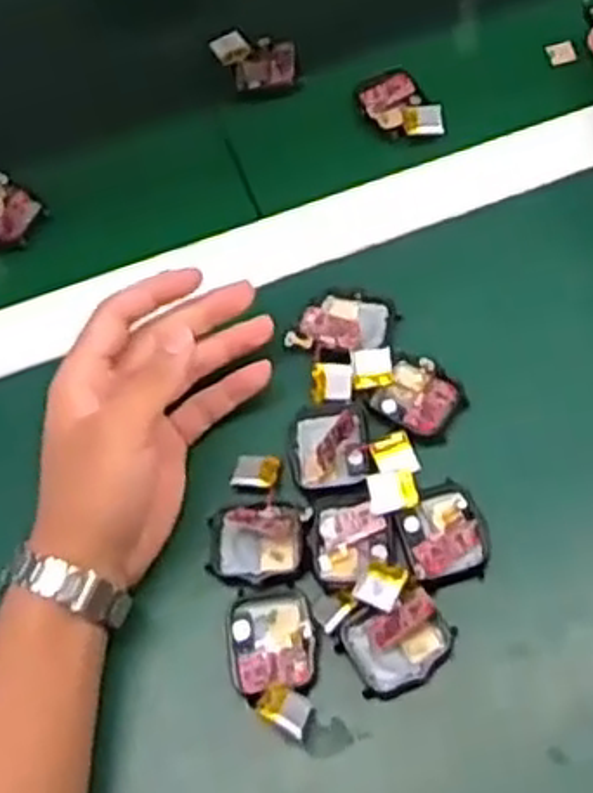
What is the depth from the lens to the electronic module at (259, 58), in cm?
65.8
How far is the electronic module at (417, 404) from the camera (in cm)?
52.4
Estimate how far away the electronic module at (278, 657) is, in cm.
46.0
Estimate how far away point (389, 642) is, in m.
0.46
